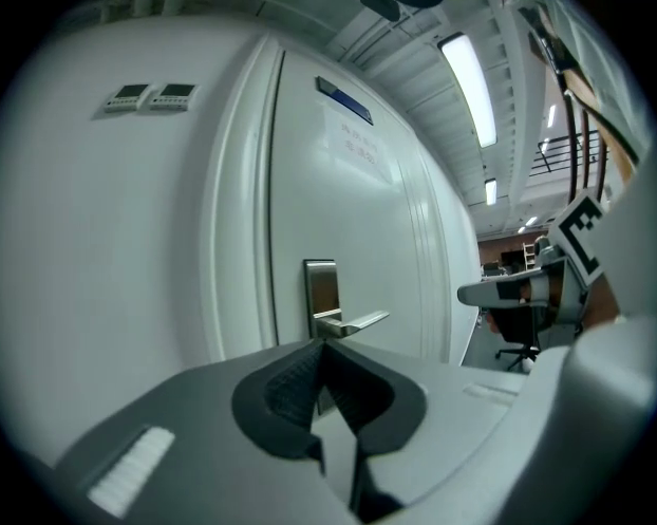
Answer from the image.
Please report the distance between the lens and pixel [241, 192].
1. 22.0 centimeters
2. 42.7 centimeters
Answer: 1
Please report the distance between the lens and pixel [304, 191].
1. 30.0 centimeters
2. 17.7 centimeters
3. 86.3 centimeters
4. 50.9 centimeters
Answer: 1
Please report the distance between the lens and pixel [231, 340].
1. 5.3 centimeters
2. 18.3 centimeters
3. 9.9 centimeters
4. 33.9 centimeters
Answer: 2
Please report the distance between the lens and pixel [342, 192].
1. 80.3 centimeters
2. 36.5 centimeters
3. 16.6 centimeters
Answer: 2
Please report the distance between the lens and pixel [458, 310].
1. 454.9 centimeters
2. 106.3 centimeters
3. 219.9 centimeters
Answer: 2
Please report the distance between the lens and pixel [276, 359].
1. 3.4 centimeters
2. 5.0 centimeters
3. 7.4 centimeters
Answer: 3
